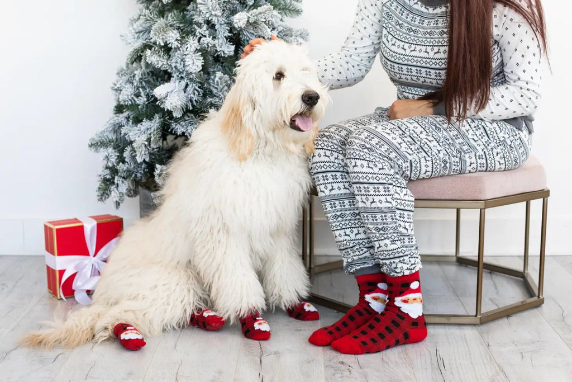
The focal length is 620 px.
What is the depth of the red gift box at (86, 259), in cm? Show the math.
Opposite edges: (83, 217), (83, 304)
True size: about 32.0 cm
Apparent size = 304 - 217 = 87 px
Depth = focal length * true size / apparent size = 620 * 32.0 / 87 = 228.0 cm
